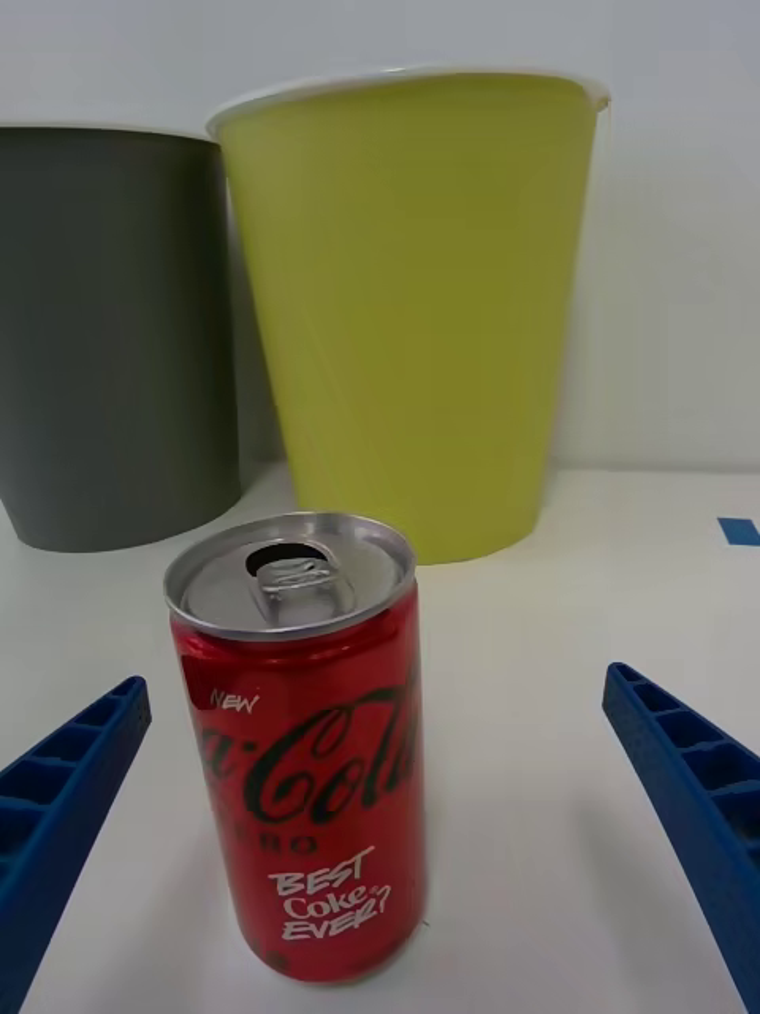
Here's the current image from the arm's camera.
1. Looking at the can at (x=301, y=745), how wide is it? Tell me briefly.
The true width of the can at (x=301, y=745) is 4.8 cm.
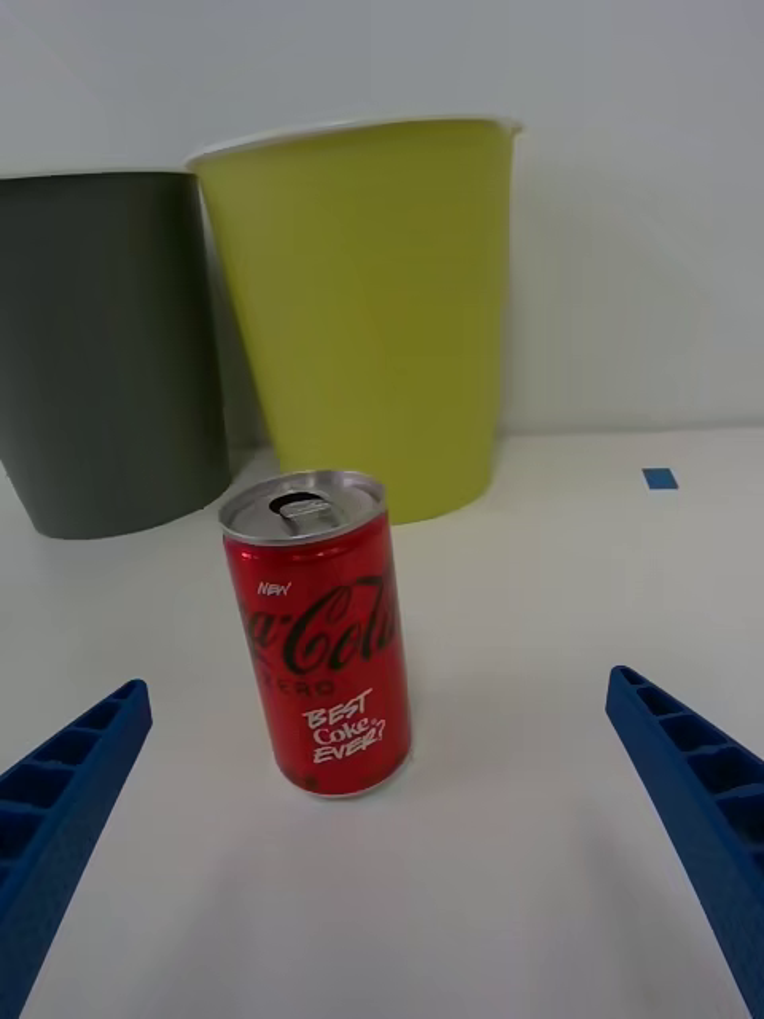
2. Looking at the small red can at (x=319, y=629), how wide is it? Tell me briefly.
The true width of the small red can at (x=319, y=629) is 4.8 cm.
